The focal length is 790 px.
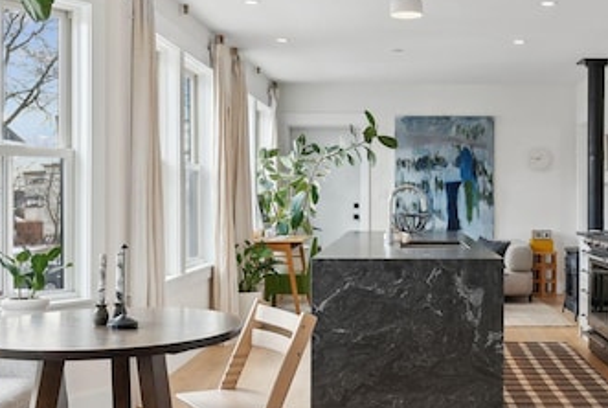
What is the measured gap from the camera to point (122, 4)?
15.3 ft

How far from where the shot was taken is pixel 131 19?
15.8 ft

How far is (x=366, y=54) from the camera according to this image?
753cm

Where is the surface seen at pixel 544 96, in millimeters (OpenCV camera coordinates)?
(2888, -1295, 9241)

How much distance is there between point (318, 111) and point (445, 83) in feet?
5.12

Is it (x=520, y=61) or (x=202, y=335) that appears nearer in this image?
(x=202, y=335)

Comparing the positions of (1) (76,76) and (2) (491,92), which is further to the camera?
(2) (491,92)

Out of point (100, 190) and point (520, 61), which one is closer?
point (100, 190)

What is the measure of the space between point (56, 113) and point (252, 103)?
13.4 ft

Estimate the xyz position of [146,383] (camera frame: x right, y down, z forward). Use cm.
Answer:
(-54, 62, 286)

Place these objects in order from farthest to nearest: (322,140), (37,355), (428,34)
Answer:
(322,140) → (428,34) → (37,355)

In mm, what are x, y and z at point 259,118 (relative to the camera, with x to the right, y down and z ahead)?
(-485, -974, 9163)

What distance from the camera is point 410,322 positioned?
3.89 metres

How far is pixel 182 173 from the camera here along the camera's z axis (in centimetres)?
618

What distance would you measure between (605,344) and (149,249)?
3.15m

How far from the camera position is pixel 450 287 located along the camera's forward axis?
387 centimetres

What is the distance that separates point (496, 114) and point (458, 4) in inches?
159

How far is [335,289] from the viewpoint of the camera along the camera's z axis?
12.9 feet

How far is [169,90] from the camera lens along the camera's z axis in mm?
5994

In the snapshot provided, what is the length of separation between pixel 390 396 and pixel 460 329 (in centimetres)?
48

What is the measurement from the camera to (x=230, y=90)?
7120 mm

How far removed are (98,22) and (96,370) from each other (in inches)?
75.1

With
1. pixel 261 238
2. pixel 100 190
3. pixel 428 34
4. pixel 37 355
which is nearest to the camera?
pixel 37 355
